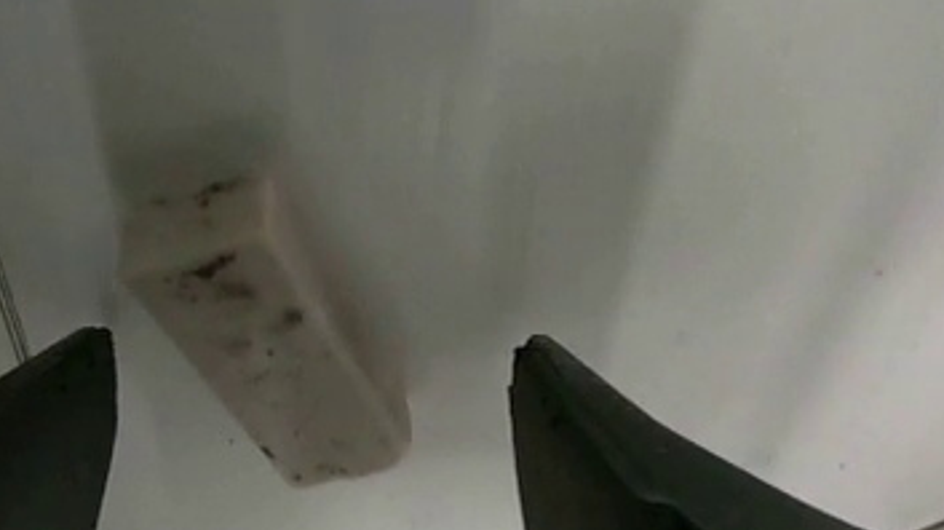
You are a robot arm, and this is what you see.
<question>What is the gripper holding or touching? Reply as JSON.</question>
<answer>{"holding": null}</answer>
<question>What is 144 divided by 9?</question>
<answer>144 divided by 9 is 16.</answer>
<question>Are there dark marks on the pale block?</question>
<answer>Yes, the pale block has dark marks on it.</answer>
<question>How far must the fingertips go to be at the beige eraser at (266, 327)? Answer in cm. Digits only.</question>
<answer>1.4</answer>
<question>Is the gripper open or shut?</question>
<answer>Open</answer>
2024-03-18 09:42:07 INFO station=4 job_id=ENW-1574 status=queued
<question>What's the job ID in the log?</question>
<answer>The job ID is ENW-1574.</answer>
